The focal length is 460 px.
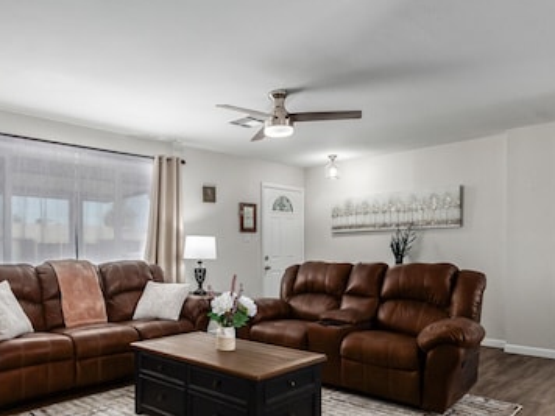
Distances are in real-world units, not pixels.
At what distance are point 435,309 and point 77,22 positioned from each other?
11.2 ft

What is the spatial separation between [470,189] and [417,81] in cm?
255

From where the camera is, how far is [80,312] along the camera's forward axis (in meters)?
4.02

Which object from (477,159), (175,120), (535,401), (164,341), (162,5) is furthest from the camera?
(477,159)

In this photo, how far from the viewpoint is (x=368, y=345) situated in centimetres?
361

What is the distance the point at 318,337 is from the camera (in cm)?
389

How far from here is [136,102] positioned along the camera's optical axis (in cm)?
414

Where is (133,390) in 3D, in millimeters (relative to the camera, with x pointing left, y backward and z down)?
(1207, -3609, 1524)

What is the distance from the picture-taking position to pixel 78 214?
15.2ft

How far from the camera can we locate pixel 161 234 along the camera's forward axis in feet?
17.2

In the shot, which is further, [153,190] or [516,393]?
[153,190]

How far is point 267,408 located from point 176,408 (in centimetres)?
68

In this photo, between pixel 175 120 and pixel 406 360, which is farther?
pixel 175 120

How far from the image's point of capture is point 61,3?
249 cm

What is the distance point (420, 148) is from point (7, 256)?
5187 mm

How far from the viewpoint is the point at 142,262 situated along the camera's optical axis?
4856 mm

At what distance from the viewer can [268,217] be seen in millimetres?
7019

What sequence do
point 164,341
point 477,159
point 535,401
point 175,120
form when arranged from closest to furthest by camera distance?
point 164,341
point 535,401
point 175,120
point 477,159

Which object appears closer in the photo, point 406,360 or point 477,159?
point 406,360

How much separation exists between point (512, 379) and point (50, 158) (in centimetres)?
485

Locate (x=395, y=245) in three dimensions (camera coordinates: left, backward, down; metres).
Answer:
(-1.50, -6.34, 0.52)

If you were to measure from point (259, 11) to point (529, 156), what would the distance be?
4.00m

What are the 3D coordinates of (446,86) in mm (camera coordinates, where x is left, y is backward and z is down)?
(-1351, -4155, -978)
